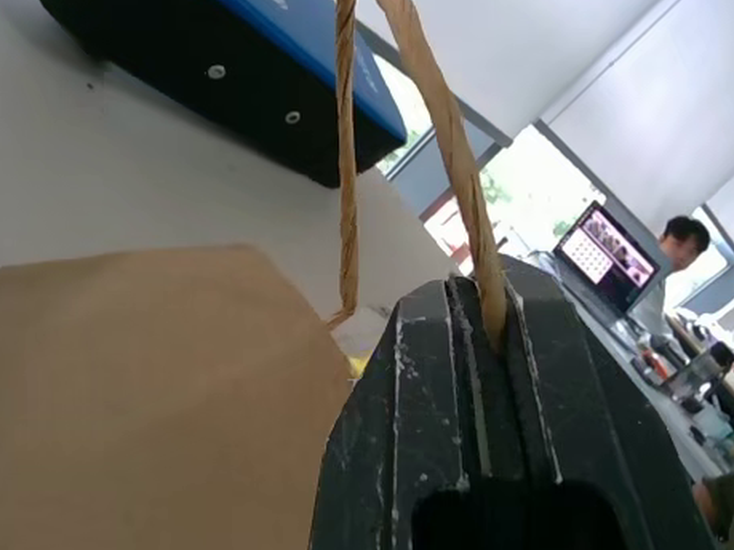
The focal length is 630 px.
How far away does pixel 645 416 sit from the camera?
0.06 m

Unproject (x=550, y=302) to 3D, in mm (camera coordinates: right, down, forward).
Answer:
(22, 3, 73)

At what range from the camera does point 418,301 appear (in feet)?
0.25

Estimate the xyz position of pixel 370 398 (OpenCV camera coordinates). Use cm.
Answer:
(0.0, 1.3, 6.5)

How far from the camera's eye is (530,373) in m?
0.06

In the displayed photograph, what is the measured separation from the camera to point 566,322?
70 millimetres

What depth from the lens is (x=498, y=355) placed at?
0.07 metres

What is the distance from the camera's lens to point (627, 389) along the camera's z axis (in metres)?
0.06

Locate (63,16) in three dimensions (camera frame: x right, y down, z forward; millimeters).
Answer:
(-197, -169, 418)

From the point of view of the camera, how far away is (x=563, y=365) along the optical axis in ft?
0.21

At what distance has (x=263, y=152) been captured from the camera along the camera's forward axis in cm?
60.1

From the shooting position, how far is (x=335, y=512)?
0.06 m
